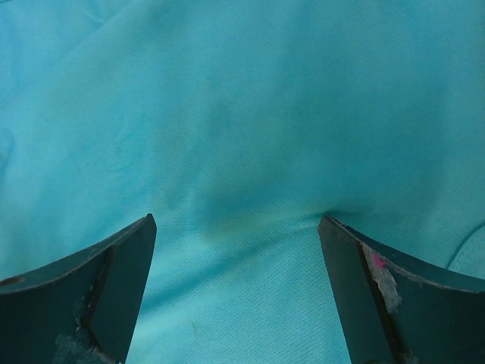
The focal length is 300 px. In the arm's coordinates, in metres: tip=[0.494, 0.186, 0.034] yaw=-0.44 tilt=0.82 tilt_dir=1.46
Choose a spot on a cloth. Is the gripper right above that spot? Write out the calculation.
Cloth: pixel (236, 120)
Spot straight below the gripper: (248, 216)
Gap right in the image ≈ -0.006 m
Gap up in the image ≈ 0.052 m
Image right, in the arm's axes = (cos(yaw), sin(yaw)) = (cos(-0.44), sin(-0.44)) = (0.905, -0.426)
Image up, in the arm's axes = (-sin(yaw), cos(yaw)) = (0.426, 0.905)
Move = gap right × image right + gap up × image up = -0.006 × (0.905, -0.426) + 0.052 × (0.426, 0.905) = (0.017, 0.050) m
Goal = tip + move = (0.494, 0.186) + (0.017, 0.050) = (0.511, 0.236) m
Distance to move = √(0.017² + 0.050²) = 0.053 m
Lined up (within 0.02 m)? 0.053 ≥ 0.02, so no
